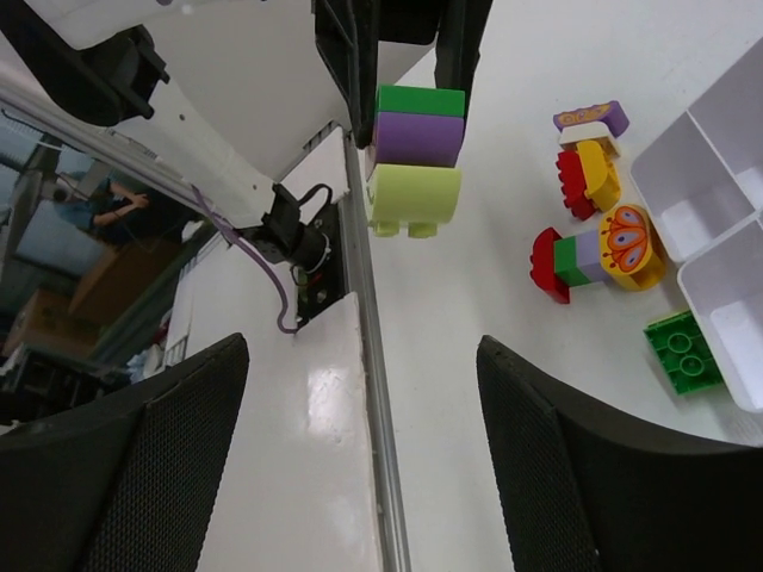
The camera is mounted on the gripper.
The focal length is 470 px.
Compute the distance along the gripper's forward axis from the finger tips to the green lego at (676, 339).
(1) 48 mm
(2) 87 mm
2
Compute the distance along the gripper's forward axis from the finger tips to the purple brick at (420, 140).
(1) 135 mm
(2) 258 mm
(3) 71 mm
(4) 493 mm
3
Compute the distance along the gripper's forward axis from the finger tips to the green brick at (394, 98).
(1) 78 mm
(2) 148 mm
1
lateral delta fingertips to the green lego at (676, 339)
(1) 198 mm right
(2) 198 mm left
1
